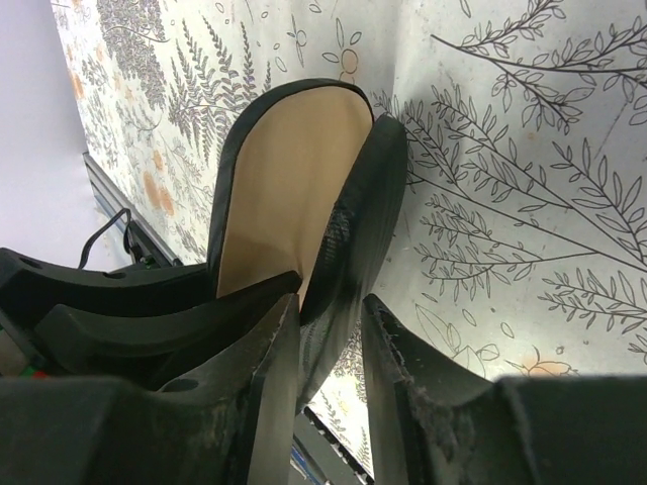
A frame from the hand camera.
Q1. the depth at pixel (571, 302)? Tell me briefly.
A1. 129 mm.

Q2. distance pixel (75, 365) and pixel (557, 453)
Tell me briefly.
A2. Just about 124 mm.

Q3. Using depth, how far is pixel (484, 335) from pixel (164, 299)? Tell me briefly.
A3. approx 132 mm

Q4. How far is pixel (592, 139) from where the picture was taken? Tell me briefly.
A4. Roughly 111 mm from the viewpoint.

Q5. Next, the distance between pixel (351, 454) and pixel (592, 139). Tell me briefly.
A5. Around 238 mm, point to point.

Q6. Would you say pixel (164, 299) lies more than 400 mm from where the camera is? Answer yes or no.
A6. No.

